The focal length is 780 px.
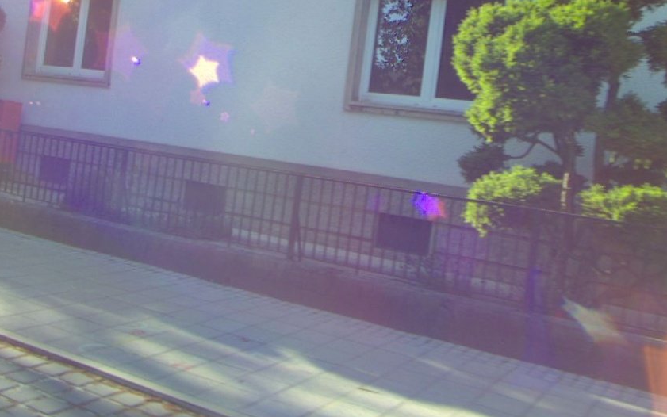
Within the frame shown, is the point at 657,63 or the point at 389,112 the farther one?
the point at 389,112

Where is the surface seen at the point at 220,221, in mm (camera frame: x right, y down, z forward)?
(-1370, 145, 9363)

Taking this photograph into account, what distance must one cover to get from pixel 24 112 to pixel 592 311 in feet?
31.5

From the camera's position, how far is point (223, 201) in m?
10.8

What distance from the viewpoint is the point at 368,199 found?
9784mm

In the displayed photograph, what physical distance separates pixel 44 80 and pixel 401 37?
6.58 m

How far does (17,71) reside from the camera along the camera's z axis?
12.9 metres

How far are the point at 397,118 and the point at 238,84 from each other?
96.7 inches

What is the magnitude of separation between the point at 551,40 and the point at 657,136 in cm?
104

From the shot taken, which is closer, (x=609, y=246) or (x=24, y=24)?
(x=609, y=246)

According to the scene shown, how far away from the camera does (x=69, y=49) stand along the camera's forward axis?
46.1 ft

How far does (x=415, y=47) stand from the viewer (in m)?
15.3

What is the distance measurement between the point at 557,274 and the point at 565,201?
2.24ft

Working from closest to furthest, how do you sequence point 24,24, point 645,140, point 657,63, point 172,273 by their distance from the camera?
point 645,140, point 657,63, point 172,273, point 24,24

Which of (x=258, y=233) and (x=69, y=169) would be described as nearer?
(x=258, y=233)

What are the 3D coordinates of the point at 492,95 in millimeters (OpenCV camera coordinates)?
(1248, -862, 6235)

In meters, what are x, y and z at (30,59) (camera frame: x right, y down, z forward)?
(-5.09, -2.39, 12.70)

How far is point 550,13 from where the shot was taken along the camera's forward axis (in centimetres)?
658

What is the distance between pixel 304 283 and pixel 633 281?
12.1ft

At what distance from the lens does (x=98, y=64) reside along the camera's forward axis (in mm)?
14663

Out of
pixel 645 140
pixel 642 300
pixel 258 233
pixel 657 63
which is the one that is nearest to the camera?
pixel 645 140

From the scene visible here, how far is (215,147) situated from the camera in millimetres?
10944

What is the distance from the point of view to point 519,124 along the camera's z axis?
618 centimetres
